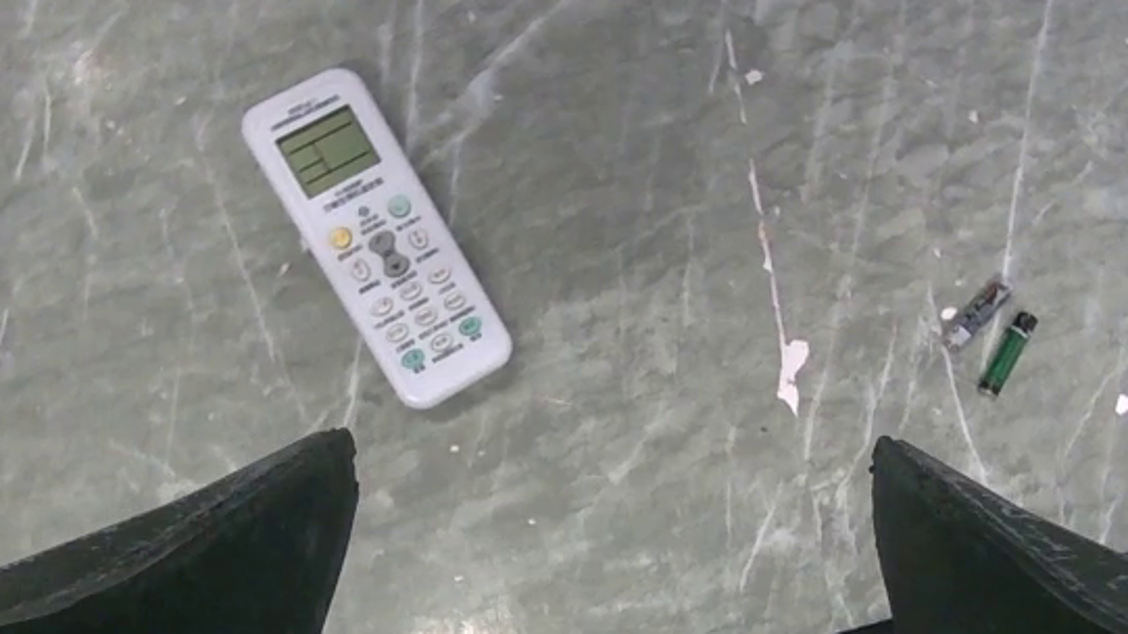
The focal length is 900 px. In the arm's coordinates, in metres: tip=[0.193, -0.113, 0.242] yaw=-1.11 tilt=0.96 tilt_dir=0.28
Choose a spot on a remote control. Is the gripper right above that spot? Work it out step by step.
Remote control: pixel (374, 240)
Spot straight below the gripper: (492, 415)
Error right in the picture ≈ -0.048 m
Error up in the picture ≈ 0.066 m
Picture right, in the arm's axes = (cos(yaw), sin(yaw)) = (cos(-1.11), sin(-1.11)) = (0.445, -0.896)
Picture up, in the arm's axes = (-sin(yaw), cos(yaw)) = (0.896, 0.445)
Move = error right × picture right + error up × picture up = -0.048 × (0.445, -0.896) + 0.066 × (0.896, 0.445) = (0.038, 0.072) m
New position = tip + move = (0.193, -0.113) + (0.038, 0.072) = (0.231, -0.041) m
Length of the move = √(0.038² + 0.072²) = 0.081 m
Lined up (within 0.02 m)? 0.081 ≥ 0.02, so no
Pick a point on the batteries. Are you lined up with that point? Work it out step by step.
Batteries: pixel (1010, 355)
Spot straight below the gripper: (492, 415)
Error right in the picture ≈ 0.238 m
Error up in the picture ≈ 0.029 m
Picture right, in the arm's axes = (cos(yaw), sin(yaw)) = (cos(-1.11), sin(-1.11)) = (0.445, -0.896)
Picture up, in the arm's axes = (-sin(yaw), cos(yaw)) = (0.896, 0.445)
Move = error right × picture right + error up × picture up = 0.238 × (0.445, -0.896) + 0.029 × (0.896, 0.445) = (0.132, -0.200) m
New position = tip + move = (0.193, -0.113) + (0.132, -0.200) = (0.325, -0.313) m
Length of the move = √(0.132² + (-0.200)²) = 0.240 m
Lined up (within 0.02 m)? 0.240 ≥ 0.02, so no
